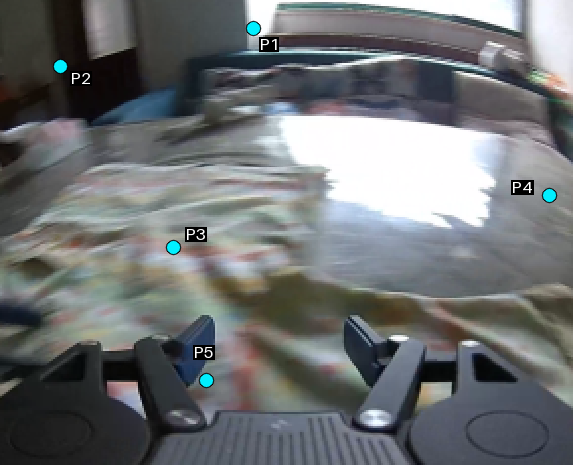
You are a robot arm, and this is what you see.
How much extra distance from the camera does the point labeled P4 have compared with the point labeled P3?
0.062 metres more distance.

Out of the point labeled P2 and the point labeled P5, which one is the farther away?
I think the point labeled P2.

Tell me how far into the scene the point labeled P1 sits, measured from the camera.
Its depth is about 1.703 metres.

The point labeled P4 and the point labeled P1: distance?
Straight line: 1.896 metres.

